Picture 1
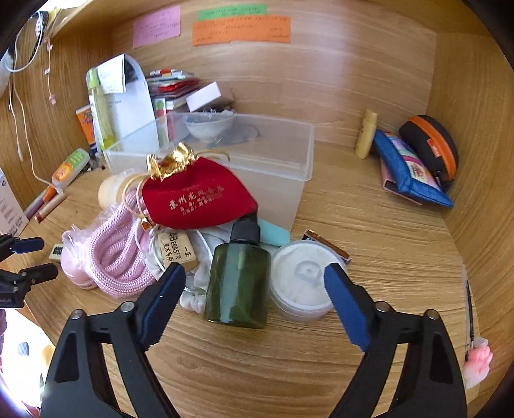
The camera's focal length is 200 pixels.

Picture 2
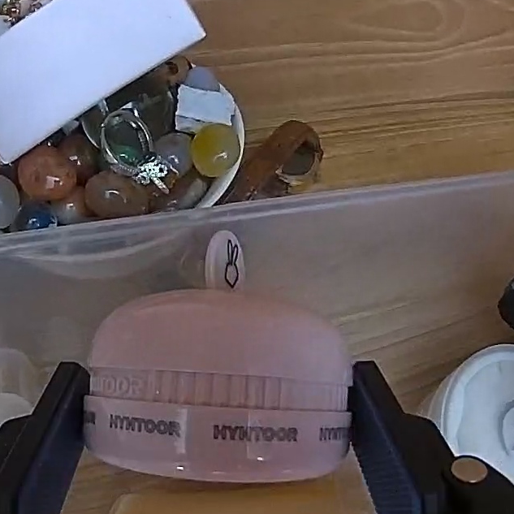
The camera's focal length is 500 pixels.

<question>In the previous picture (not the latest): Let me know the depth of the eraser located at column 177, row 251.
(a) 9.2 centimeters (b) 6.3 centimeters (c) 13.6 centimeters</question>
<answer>(c)</answer>
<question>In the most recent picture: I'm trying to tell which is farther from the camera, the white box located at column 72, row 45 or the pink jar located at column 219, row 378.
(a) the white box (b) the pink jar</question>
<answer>(a)</answer>
